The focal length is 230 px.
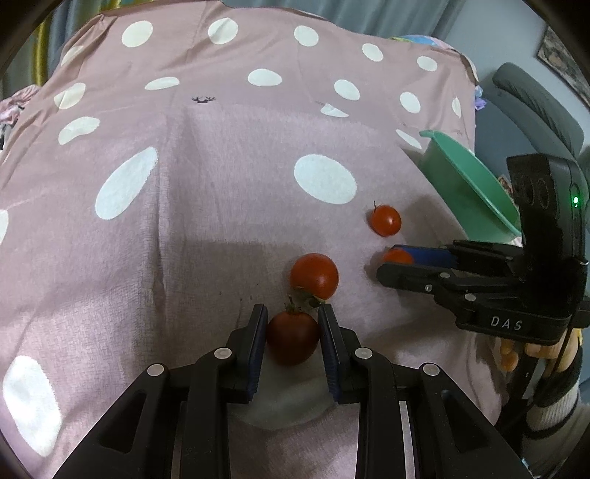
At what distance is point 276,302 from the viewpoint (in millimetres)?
137

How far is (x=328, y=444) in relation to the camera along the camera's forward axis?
74 mm

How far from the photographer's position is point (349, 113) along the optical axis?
0.370 metres

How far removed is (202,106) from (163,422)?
0.265 m

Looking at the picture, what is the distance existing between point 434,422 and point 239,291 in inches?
4.73

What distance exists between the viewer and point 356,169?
0.241 meters

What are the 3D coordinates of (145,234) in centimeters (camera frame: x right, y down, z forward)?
(-8.0, -0.9, 10.4)

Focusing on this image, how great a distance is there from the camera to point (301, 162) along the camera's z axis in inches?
8.75

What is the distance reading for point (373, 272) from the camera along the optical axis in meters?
0.171

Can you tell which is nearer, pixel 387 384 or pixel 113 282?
pixel 387 384

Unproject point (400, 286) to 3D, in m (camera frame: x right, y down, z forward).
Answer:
(0.073, 0.024, 0.141)

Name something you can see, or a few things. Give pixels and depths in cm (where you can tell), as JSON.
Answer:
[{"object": "striped sleeve", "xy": [546, 405]}, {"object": "small stemmed tomato", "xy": [385, 220], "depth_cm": 18.5}, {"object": "green plastic bowl", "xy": [454, 184], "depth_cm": 20.3}, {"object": "dark red tomato", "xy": [293, 339], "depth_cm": 10.4}, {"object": "grey chair", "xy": [535, 103]}]

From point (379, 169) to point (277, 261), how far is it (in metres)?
0.181

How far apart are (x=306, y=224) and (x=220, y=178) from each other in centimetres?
8.1

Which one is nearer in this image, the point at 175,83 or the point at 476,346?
the point at 476,346

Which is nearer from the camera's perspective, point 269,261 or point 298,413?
point 298,413

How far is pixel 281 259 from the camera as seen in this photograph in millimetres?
155

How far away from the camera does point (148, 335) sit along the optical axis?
0.261ft
